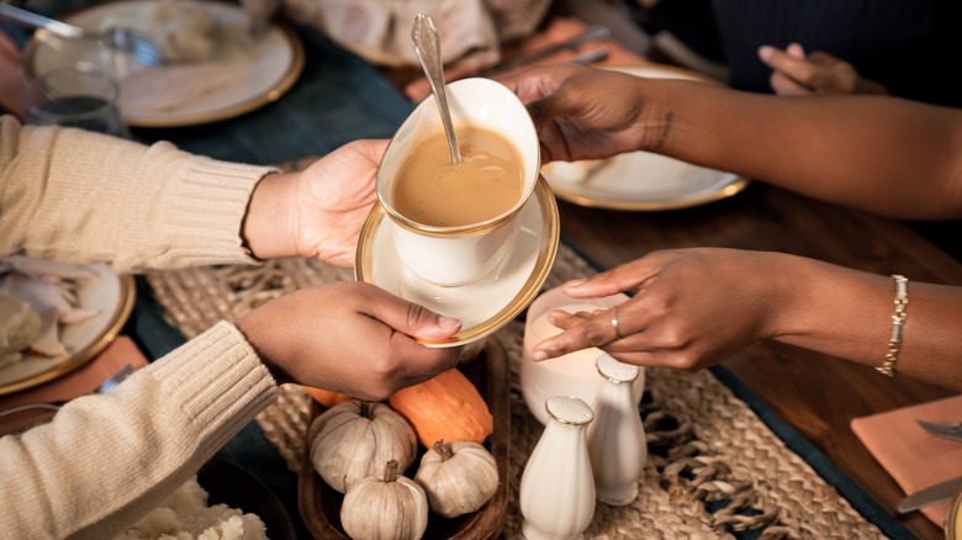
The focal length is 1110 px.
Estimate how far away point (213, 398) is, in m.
0.73
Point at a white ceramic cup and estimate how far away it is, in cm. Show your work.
Location: (470, 238)
Opposite edges: (435, 282), (485, 80)
Span in pixels = √((485 - 435)² + (282 - 80)²) = 208 px
Real span ≈ 14.2 cm
Distance = focal length · real span / span in pixels = 1110 · 14.2 / 208 = 75.8 cm
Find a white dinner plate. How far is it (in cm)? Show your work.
Location: (643, 171)
Opposite edges: (549, 181), (746, 179)
Span in pixels = √((746 - 549)² + (181 - 179)²) = 197 px
Real span ≈ 19.2 cm
Distance = focal length · real span / span in pixels = 1110 · 19.2 / 197 = 108.2 cm
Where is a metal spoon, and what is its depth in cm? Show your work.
Location: (434, 74)
Opposite edges: (418, 14), (458, 163)
Span in pixels = √((458 - 418)² + (163 - 14)²) = 154 px
Real span ≈ 10.9 cm
Distance = focal length · real span / span in pixels = 1110 · 10.9 / 154 = 78.6 cm
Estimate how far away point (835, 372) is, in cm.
90.7
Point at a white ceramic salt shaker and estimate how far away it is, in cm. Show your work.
Location: (617, 434)
Opposite edges: (611, 355), (618, 506)
Span in pixels = √((618 - 611)² + (506 - 355)²) = 151 px
Real span ≈ 10.4 cm
Distance = focal length · real span / span in pixels = 1110 · 10.4 / 151 = 76.5 cm
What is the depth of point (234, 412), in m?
0.74
